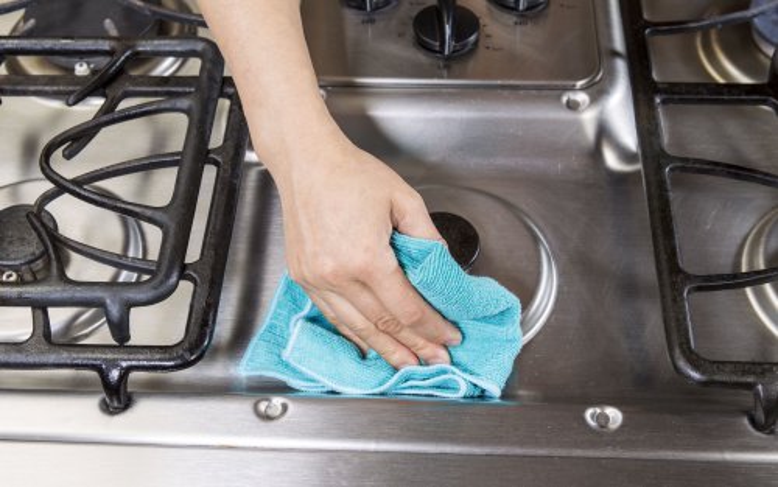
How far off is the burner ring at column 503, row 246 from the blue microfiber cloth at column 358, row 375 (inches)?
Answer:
5.9 in.
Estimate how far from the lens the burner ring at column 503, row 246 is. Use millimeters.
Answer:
884 mm.
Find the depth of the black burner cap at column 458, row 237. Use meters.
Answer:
0.870 m.
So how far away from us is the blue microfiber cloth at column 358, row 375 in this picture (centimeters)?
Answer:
79.6 cm.
